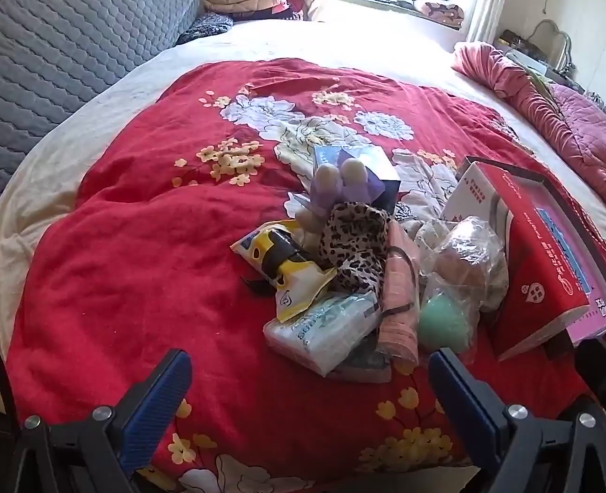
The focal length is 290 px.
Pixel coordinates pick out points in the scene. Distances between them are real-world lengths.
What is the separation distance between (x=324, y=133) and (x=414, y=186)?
161 mm

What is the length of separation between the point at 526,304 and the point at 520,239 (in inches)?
2.13

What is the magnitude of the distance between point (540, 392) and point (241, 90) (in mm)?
648

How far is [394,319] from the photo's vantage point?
15.7cm

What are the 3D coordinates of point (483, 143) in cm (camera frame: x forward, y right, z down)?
(47.4, 35.8, -21.6)

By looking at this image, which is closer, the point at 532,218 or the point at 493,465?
the point at 493,465

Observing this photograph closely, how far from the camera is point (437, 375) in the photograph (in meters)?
0.094

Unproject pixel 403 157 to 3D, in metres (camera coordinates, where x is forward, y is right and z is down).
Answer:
(0.372, 0.138, -0.126)

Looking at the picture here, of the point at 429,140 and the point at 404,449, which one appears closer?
the point at 404,449

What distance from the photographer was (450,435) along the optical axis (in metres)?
0.177

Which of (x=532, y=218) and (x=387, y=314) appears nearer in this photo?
(x=387, y=314)

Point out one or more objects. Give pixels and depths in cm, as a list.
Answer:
- red quilt (136,268): 22.7 cm

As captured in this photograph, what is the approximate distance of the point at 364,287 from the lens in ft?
0.582

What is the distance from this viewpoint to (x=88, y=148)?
14.02 inches

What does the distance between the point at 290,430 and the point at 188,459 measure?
0.079 metres

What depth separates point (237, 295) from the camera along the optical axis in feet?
0.772

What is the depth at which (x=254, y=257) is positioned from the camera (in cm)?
24.1

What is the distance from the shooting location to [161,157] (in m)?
0.330
